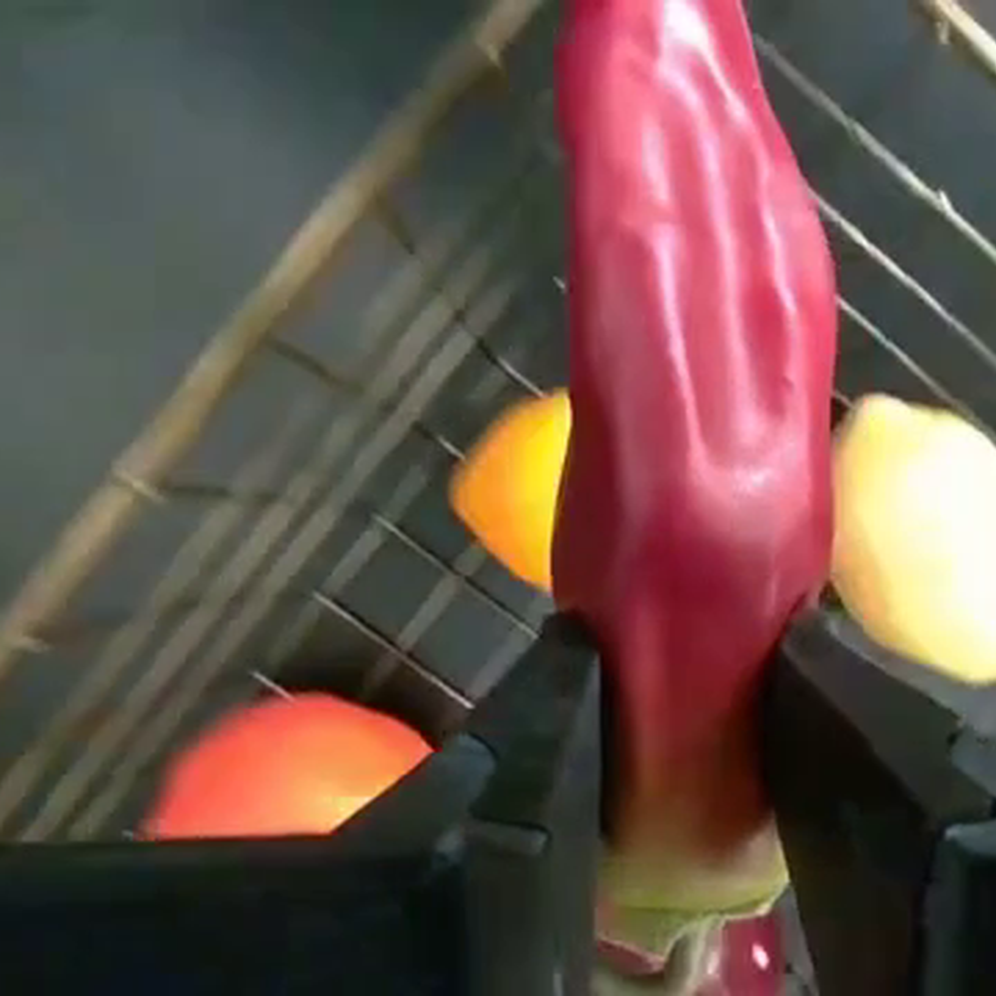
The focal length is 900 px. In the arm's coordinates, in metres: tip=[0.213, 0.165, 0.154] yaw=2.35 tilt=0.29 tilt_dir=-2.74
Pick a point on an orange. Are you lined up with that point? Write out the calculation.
Orange: at (507, 474)
Going straight down, the gripper lands at: (700, 652)
Offset right in the picture ≈ -0.024 m
Offset up in the picture ≈ 0.014 m
Picture right, in the arm's axes = (cos(yaw), sin(yaw)) = (cos(2.35), sin(2.35)) = (-0.703, 0.711)
Picture up, in the arm's axes = (-sin(yaw), cos(yaw)) = (-0.711, -0.703)
Move = offset right × picture right + offset up × picture up = -0.024 × (-0.703, 0.711) + 0.014 × (-0.711, -0.703) = (0.007, -0.027) m
Goal = tip + move = (0.213, 0.165) + (0.007, -0.027) = (0.220, 0.138) m
Length of the move = √(0.007² + (-0.027)²) = 0.028 m
Lined up (within 0.02 m)? 0.028 ≥ 0.02, so no
